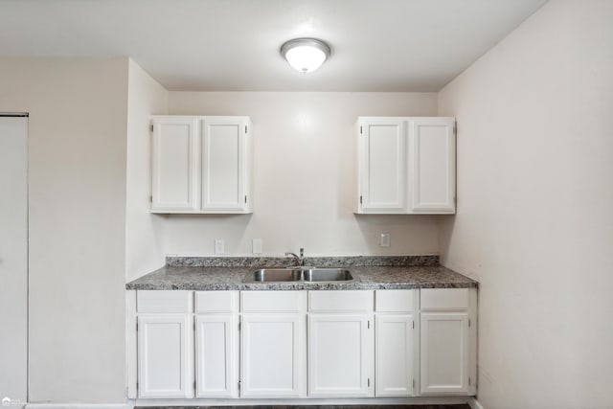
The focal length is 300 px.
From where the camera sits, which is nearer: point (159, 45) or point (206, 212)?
point (159, 45)

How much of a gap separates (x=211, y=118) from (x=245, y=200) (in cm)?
69

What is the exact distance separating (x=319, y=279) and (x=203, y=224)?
3.72ft

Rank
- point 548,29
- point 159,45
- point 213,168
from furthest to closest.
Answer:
1. point 213,168
2. point 159,45
3. point 548,29

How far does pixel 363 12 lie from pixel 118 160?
1.79 m

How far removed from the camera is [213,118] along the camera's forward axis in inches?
91.2

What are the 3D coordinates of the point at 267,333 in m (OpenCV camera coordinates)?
(-0.27, 0.89, 2.04)

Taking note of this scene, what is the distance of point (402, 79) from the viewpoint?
94.5 inches

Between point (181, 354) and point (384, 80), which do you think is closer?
point (181, 354)

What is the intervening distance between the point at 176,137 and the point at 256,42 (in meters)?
0.97

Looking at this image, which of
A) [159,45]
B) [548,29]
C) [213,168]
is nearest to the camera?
[548,29]

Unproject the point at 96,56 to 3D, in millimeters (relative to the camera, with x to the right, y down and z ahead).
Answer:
(-1435, -1006, 2025)

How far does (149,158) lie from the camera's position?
2.33m

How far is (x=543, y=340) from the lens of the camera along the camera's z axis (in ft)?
4.88

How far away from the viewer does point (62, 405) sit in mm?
1990

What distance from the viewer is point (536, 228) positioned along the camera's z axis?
153 centimetres

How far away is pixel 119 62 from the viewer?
6.69 ft

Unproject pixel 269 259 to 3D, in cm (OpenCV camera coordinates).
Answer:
(-33, 48, 263)

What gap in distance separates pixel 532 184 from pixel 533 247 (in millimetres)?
331

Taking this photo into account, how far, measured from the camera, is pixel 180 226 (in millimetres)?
2637

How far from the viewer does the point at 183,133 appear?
232cm

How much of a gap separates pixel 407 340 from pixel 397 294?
322 millimetres

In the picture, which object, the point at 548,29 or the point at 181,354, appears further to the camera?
the point at 181,354
